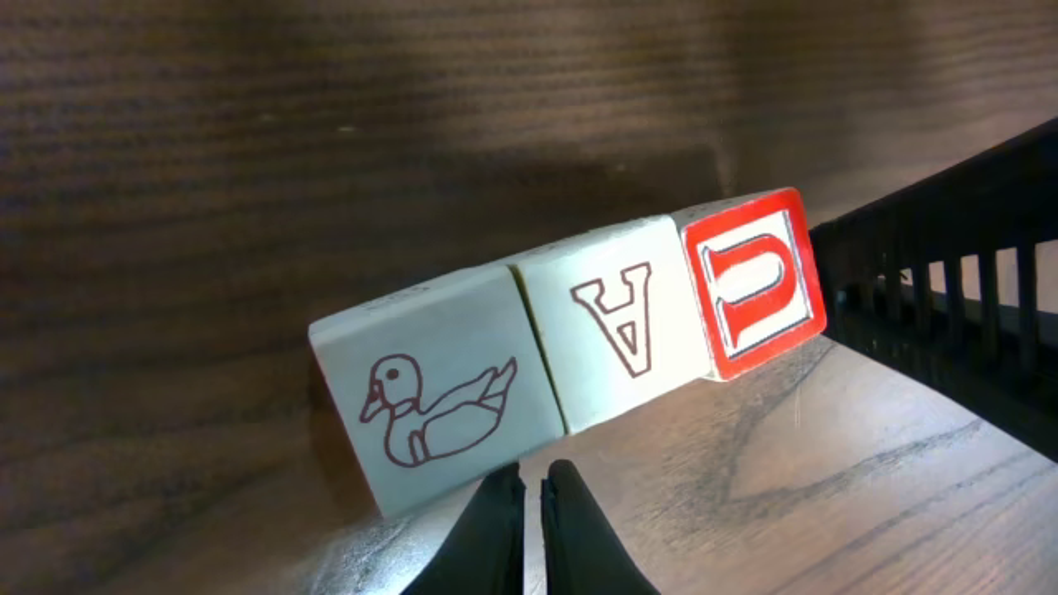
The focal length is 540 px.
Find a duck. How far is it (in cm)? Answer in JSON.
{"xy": [435, 428], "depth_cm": 7.8}
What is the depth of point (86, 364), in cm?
8.6
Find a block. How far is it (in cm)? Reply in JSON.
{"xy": [427, 354], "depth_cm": 7.8}
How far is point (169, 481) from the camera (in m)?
0.090
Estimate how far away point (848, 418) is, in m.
0.155
